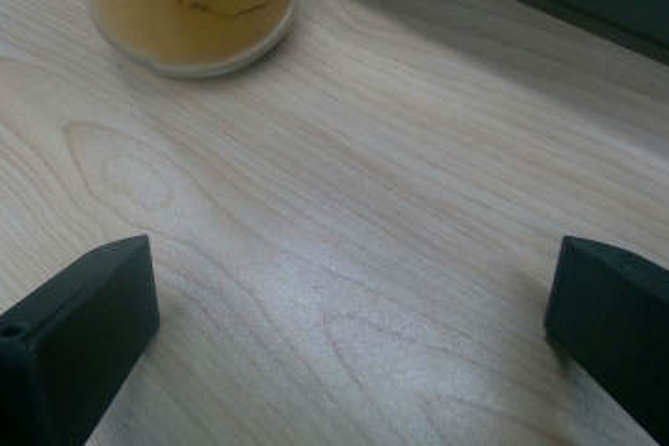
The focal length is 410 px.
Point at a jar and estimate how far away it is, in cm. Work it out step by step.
Position in the image: (192, 38)
Edge pixels: (104, 38), (279, 38)
Span in the image = 279 − 104 = 175 px
True span ≈ 4.9 cm
Distance = focal length × true span / span in the image = 410 × 4.9 / 175 = 11.5 cm
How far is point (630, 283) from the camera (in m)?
0.065
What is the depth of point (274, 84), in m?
0.126
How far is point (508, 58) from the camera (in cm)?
13.0
